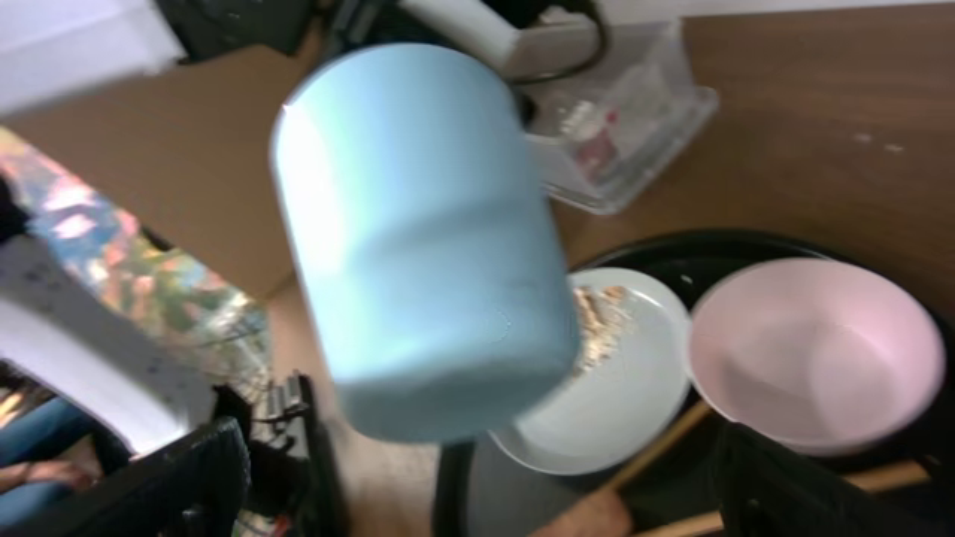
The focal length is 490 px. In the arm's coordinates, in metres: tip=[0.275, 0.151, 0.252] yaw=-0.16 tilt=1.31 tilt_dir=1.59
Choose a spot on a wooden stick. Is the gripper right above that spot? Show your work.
Wooden stick: pixel (903, 475)
Where the gripper would land: below the image
Offset right in the image ≈ 0.098 m
Offset up in the image ≈ 0.065 m
Image right, in the arm's axes = (cos(yaw), sin(yaw)) = (cos(-0.16), sin(-0.16)) = (0.987, -0.159)
Image up, in the arm's axes = (-sin(yaw), cos(yaw)) = (0.159, 0.987)
Move = offset right × image right + offset up × image up = 0.098 × (0.987, -0.159) + 0.065 × (0.159, 0.987) = (0.107, 0.049) m
Target = tip + move = (0.275, 0.151) + (0.107, 0.049) = (0.382, 0.200) m
Distance to move = √(0.107² + 0.049²) = 0.118 m
Lined up (within 0.02 m)? 0.118 ≥ 0.02, so no
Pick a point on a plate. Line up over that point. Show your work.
Plate: pixel (608, 410)
Where the gripper would land: below the image
Offset right in the image ≈ -0.050 m
Offset up in the image ≈ 0.155 m
Image right, in the arm's axes = (cos(yaw), sin(yaw)) = (cos(-0.16), sin(-0.16)) = (0.987, -0.159)
Image up, in the arm's axes = (-sin(yaw), cos(yaw)) = (0.159, 0.987)
Move = offset right × image right + offset up × image up = -0.050 × (0.987, -0.159) + 0.155 × (0.159, 0.987) = (-0.025, 0.161) m
Target = tip + move = (0.275, 0.151) + (-0.025, 0.161) = (0.250, 0.312) m
Distance to move = √((-0.025)² + 0.161²) = 0.163 m
Lined up already (within 0.02 m)? 0.163 ≥ 0.02, so no
